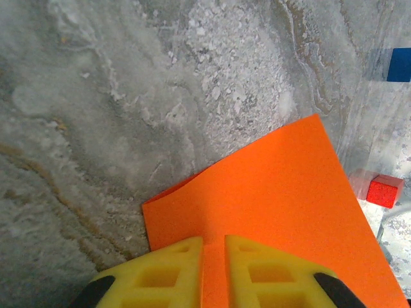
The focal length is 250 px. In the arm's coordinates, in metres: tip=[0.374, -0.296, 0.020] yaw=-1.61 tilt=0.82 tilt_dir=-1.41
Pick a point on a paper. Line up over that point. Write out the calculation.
Paper: pixel (276, 205)
Spot straight below the gripper: (212, 248)
Error right in the picture ≈ 0.039 m
Error up in the picture ≈ 0.004 m
Picture right, in the arm's axes = (cos(yaw), sin(yaw)) = (cos(-1.61), sin(-1.61)) = (-0.039, -0.999)
Picture up, in the arm's axes = (-sin(yaw), cos(yaw)) = (0.999, -0.039)
Move = error right × picture right + error up × picture up = 0.039 × (-0.039, -0.999) + 0.004 × (0.999, -0.039) = (0.002, -0.039) m
Goal = tip + move = (0.374, -0.296) + (0.002, -0.039) = (0.376, -0.335) m
Distance to move = √(0.002² + (-0.039)²) = 0.039 m
Lined up to begin with (within 0.02 m)? 0.039 ≥ 0.02, so no
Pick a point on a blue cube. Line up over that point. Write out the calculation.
Blue cube: pixel (398, 64)
Spot straight below the gripper: (212, 248)
Error right in the picture ≈ 0.260 m
Error up in the picture ≈ 0.070 m
Picture right, in the arm's axes = (cos(yaw), sin(yaw)) = (cos(-1.61), sin(-1.61)) = (-0.039, -0.999)
Picture up, in the arm's axes = (-sin(yaw), cos(yaw)) = (0.999, -0.039)
Move = error right × picture right + error up × picture up = 0.260 × (-0.039, -0.999) + 0.070 × (0.999, -0.039) = (0.060, -0.262) m
Goal = tip + move = (0.374, -0.296) + (0.060, -0.262) = (0.434, -0.558) m
Distance to move = √(0.060² + (-0.262)²) = 0.269 m
Lined up to begin with (within 0.02 m)? 0.269 ≥ 0.02, so no
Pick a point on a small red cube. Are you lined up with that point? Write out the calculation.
Small red cube: pixel (384, 190)
Spot straight below the gripper: (212, 248)
Error right in the picture ≈ 0.308 m
Error up in the picture ≈ -0.081 m, after correcting for the viewing angle (in raw pixels, the point is above the landing spot)
Picture right, in the arm's axes = (cos(yaw), sin(yaw)) = (cos(-1.61), sin(-1.61)) = (-0.039, -0.999)
Picture up, in the arm's axes = (-sin(yaw), cos(yaw)) = (0.999, -0.039)
Move = error right × picture right + error up × picture up = 0.308 × (-0.039, -0.999) + (-0.081) × (0.999, -0.039) = (-0.093, -0.305) m
Goal = tip + move = (0.374, -0.296) + (-0.093, -0.305) = (0.281, -0.601) m
Distance to move = √((-0.093)² + (-0.305)²) = 0.319 m
Lined up (within 0.02 m)? 0.319 ≥ 0.02, so no
